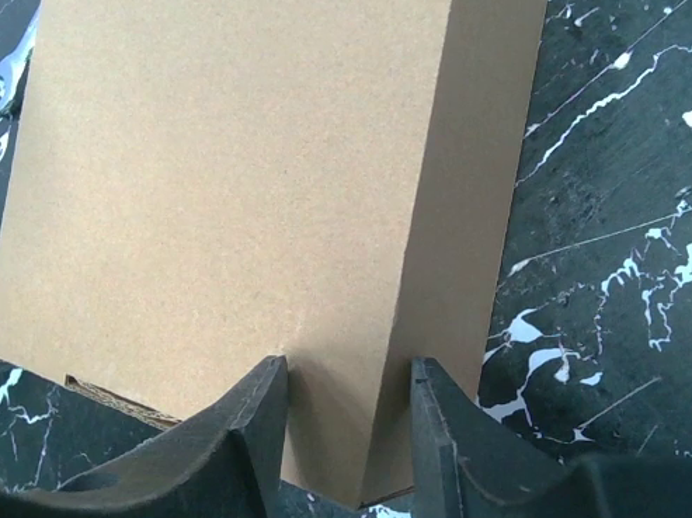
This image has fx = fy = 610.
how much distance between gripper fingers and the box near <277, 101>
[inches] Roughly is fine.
3 inches
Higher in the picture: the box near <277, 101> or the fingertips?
the box near <277, 101>
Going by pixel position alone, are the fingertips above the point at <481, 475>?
yes
